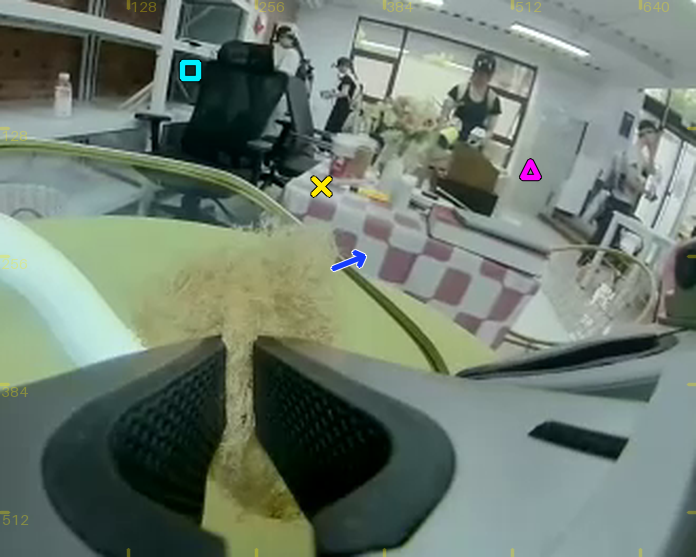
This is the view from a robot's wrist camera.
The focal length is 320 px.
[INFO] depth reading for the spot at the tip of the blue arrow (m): 0.79
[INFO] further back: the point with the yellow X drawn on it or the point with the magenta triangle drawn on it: point with the magenta triangle drawn on it
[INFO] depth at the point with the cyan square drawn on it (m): 2.04
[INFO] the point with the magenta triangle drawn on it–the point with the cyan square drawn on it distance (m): 6.05
